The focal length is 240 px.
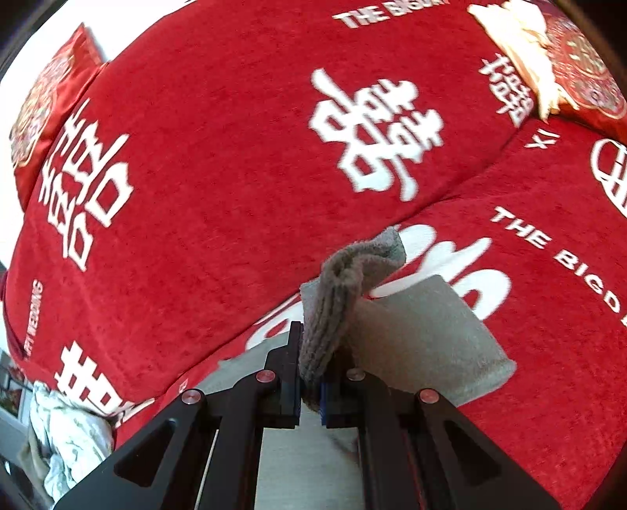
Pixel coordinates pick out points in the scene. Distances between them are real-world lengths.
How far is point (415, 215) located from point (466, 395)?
317 millimetres

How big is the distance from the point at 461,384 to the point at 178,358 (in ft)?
1.398

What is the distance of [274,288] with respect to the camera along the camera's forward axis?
0.344 m

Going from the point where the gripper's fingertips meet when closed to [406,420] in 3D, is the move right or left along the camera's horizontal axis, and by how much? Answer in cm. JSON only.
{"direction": "right", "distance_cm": 3.2}

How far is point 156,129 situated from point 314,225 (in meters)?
0.249

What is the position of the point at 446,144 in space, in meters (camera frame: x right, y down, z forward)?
(0.206, -0.183, 0.280)

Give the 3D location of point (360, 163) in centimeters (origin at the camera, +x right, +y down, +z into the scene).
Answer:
(6.6, -13.1, 27.6)

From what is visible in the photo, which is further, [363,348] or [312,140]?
[312,140]

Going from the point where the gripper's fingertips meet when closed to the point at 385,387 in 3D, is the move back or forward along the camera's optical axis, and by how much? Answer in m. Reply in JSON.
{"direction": "back", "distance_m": 0.058}

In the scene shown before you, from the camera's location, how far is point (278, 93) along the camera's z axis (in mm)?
240

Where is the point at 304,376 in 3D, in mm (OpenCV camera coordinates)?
(-1, 40, 82)

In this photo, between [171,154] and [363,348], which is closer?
[363,348]

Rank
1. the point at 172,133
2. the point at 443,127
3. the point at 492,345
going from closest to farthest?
1. the point at 492,345
2. the point at 172,133
3. the point at 443,127

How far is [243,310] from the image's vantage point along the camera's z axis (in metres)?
0.349

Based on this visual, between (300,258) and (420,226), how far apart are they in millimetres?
185

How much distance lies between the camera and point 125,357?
0.345m

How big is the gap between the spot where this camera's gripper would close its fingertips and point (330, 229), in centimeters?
20.2

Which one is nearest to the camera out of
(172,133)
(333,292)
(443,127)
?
(333,292)

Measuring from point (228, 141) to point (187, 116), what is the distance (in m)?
0.070

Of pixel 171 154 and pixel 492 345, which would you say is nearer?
pixel 492 345

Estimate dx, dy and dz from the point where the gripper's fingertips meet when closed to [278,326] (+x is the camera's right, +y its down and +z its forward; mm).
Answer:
(-46, 54, 233)

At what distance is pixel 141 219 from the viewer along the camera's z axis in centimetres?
26.4

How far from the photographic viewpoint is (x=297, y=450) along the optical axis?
0.188 metres

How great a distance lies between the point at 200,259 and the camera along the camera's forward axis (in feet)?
0.959

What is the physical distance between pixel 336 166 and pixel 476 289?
8.53 inches

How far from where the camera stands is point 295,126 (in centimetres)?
25.5

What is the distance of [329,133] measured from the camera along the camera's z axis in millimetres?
262
